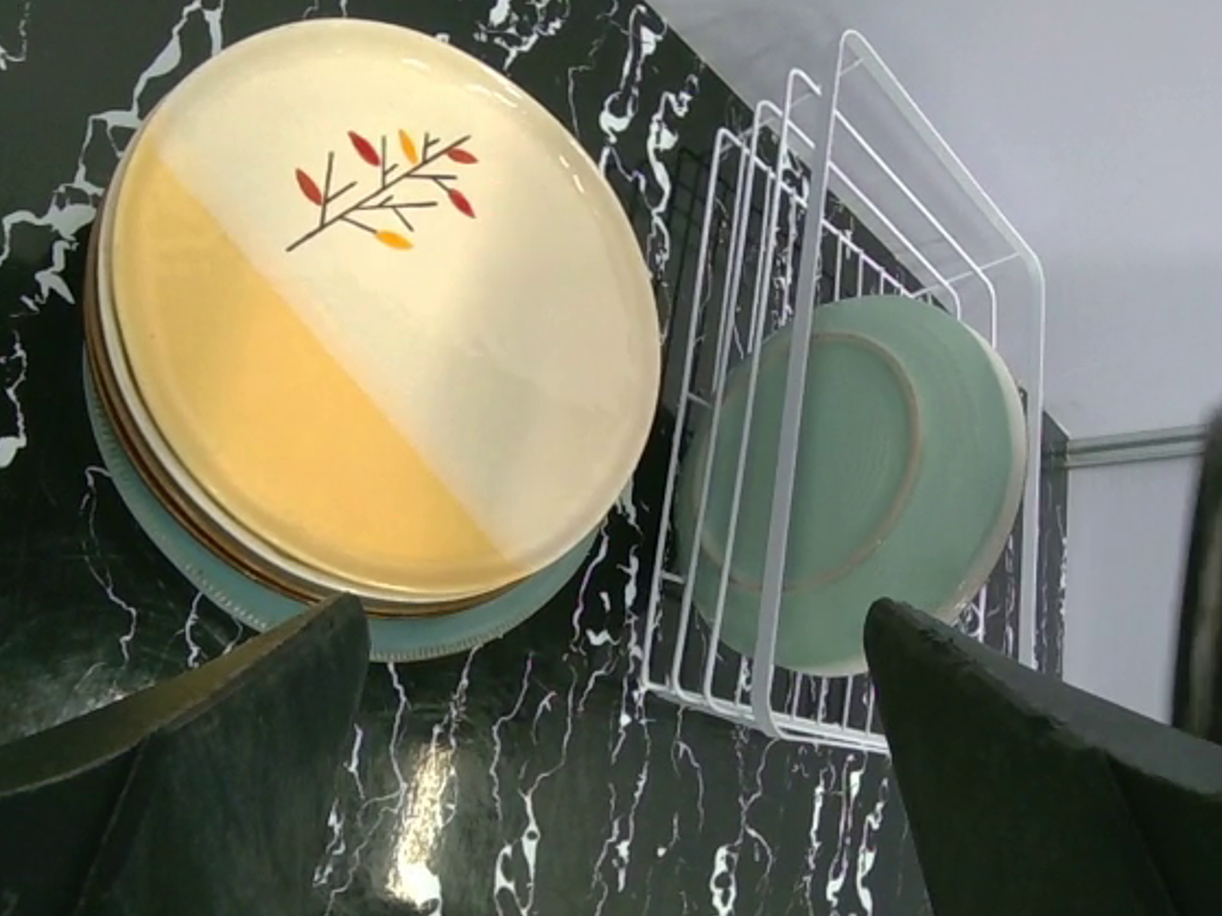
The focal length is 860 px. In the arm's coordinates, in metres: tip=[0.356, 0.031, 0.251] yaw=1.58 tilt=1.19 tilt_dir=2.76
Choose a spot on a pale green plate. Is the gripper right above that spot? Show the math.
Pale green plate: at (914, 451)
Going straight down, the gripper lands at: (174, 624)
Error right in the image ~ 0.243 m
Error up in the image ~ 0.082 m
Image right, in the arm's axes = (cos(yaw), sin(yaw)) = (cos(1.58), sin(1.58)) = (-0.009, 1.000)
Image up, in the arm's axes = (-sin(yaw), cos(yaw)) = (-1.000, -0.009)
Move = error right * image right + error up * image up = 0.243 * (-0.009, 1.000) + 0.082 * (-1.000, -0.009) = (-0.084, 0.242) m
New position = tip + move = (0.356, 0.031) + (-0.084, 0.242) = (0.272, 0.273) m
Length of the move = sqrt((-0.084)**2 + 0.242**2) = 0.256 m
Lined up (within 0.02 m)? 0.256 >= 0.02, so no
